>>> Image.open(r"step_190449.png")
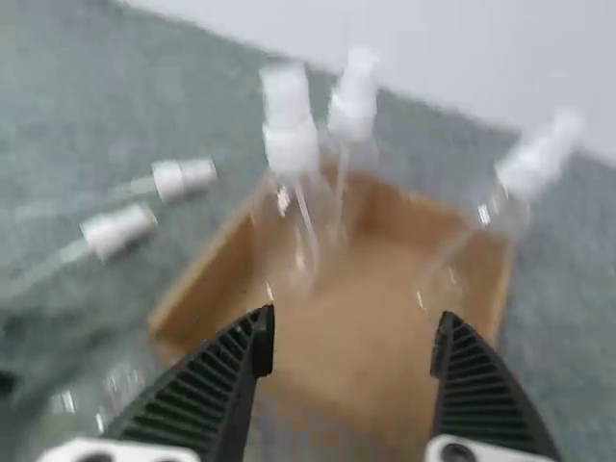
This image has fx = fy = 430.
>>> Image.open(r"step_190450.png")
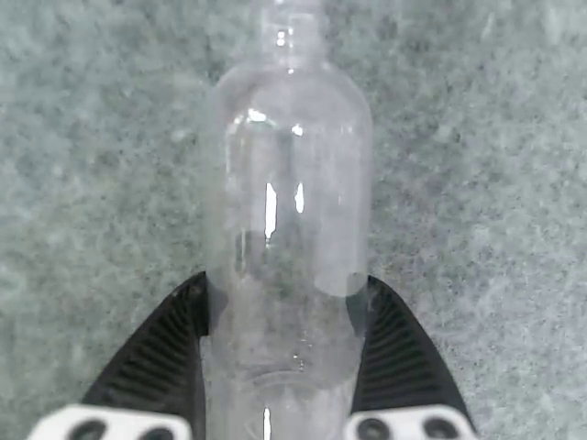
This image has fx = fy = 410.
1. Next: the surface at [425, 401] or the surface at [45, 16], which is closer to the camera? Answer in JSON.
{"value": "surface at [425, 401]"}
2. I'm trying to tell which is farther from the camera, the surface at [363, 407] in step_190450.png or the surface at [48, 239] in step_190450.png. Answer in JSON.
{"value": "surface at [48, 239] in step_190450.png"}
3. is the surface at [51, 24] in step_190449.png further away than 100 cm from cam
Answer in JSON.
{"value": false}
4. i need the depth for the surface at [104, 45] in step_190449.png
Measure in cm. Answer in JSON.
{"value_cm": 43.3}
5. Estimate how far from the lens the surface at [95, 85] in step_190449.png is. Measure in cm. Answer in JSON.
{"value_cm": 39.0}
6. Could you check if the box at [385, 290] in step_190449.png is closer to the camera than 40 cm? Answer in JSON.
{"value": true}
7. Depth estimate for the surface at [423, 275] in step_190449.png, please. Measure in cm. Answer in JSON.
{"value_cm": 30.2}
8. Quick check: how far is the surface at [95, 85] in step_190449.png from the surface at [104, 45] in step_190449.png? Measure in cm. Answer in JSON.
{"value_cm": 7.0}
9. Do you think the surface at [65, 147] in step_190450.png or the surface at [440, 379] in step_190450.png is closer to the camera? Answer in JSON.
{"value": "surface at [440, 379] in step_190450.png"}
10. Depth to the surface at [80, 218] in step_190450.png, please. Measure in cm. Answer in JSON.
{"value_cm": 12.6}
